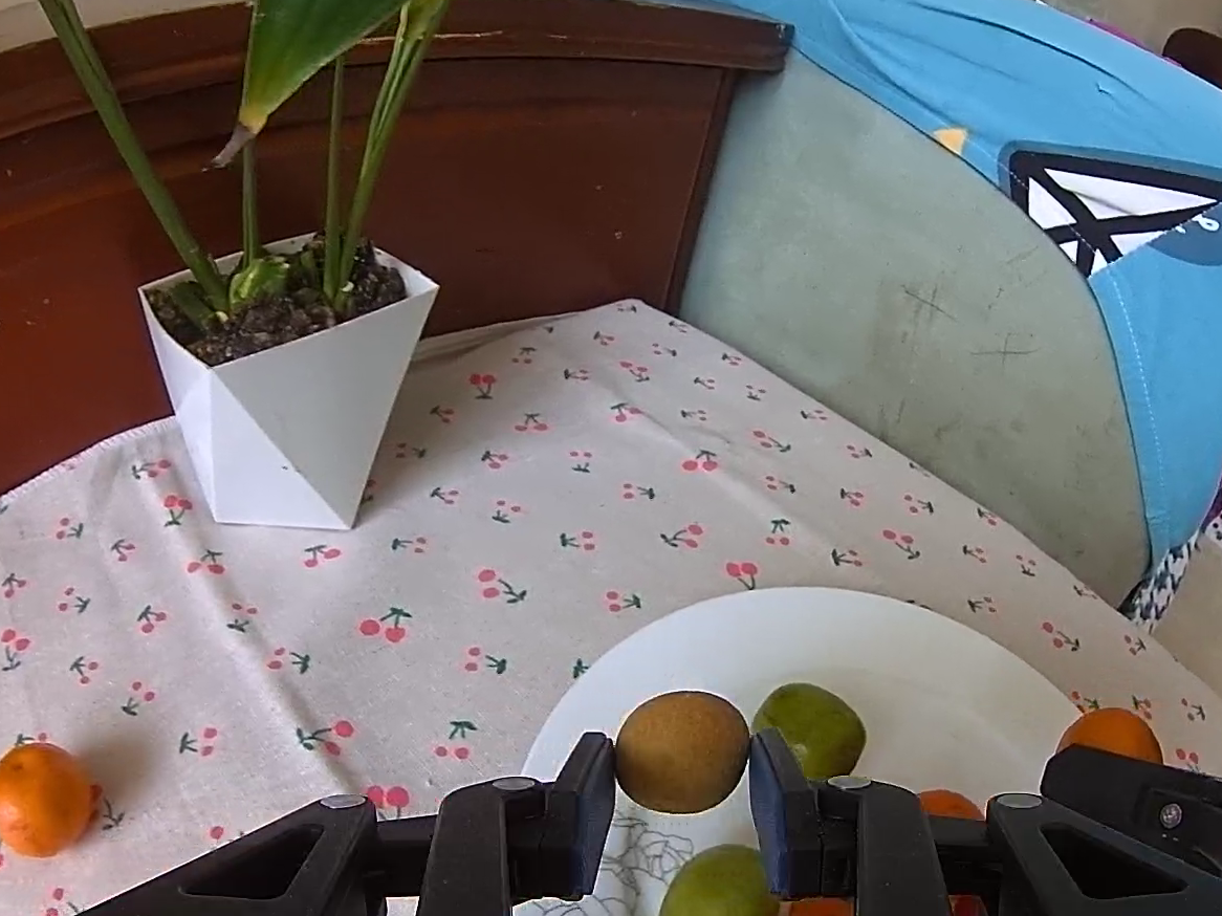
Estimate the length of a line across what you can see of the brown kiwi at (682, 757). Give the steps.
Actual size ≈ 2.4 cm
Edges: (682, 691), (682, 814)
Size in pixels = 814 − 691 = 123 px
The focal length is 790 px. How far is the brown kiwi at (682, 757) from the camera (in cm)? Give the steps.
Depth = focal length × actual size / size in pixels = 790 × 2.4 / 123 = 15.4 cm
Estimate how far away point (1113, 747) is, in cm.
16.6
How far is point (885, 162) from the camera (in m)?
0.357
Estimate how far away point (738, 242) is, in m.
0.444
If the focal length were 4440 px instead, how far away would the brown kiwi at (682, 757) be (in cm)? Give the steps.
Depth = focal length × actual size / size in pixels = 4440 × 2.4 / 123 = 86.6 cm
